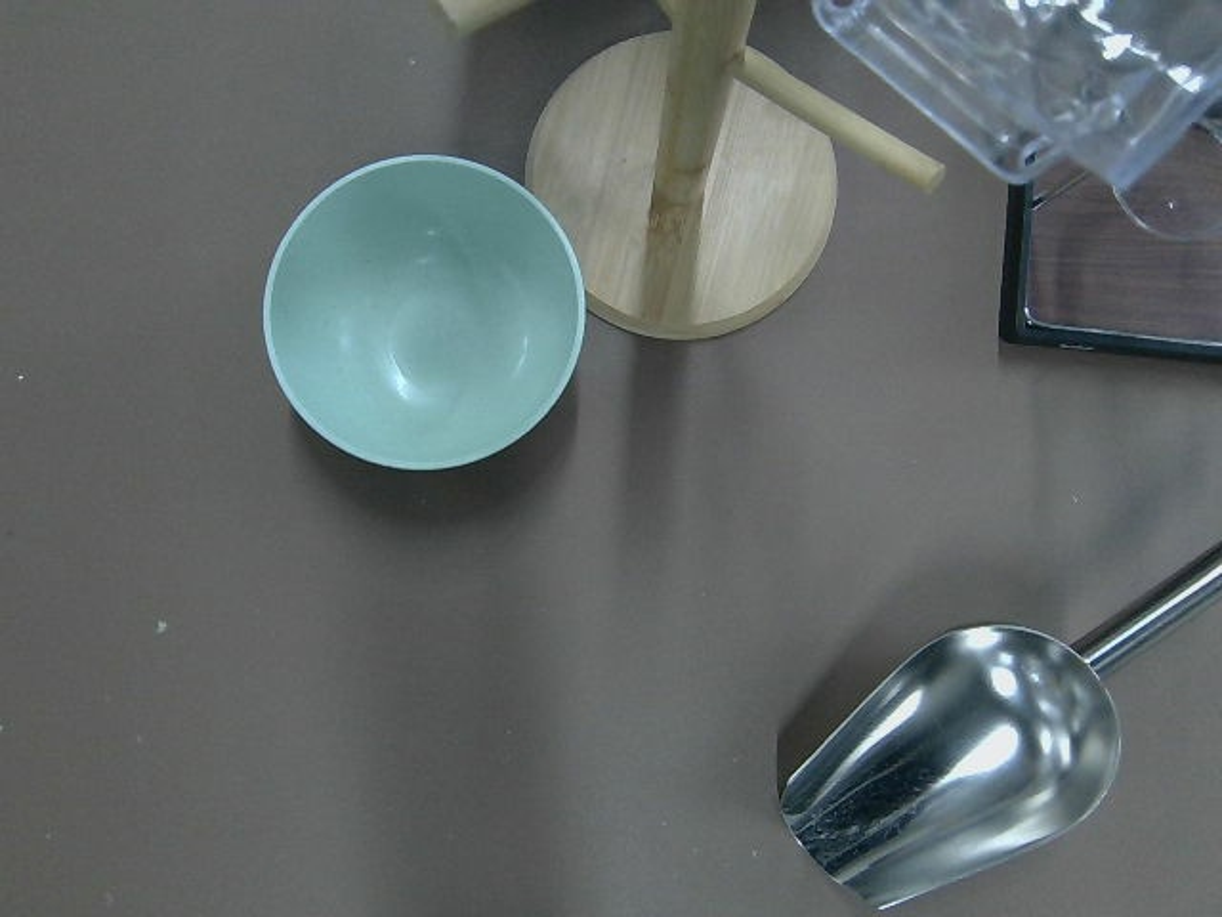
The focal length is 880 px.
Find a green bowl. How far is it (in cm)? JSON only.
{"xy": [426, 297], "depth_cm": 41.5}
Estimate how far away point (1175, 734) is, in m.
0.413
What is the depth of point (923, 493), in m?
0.423
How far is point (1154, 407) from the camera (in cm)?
42.7
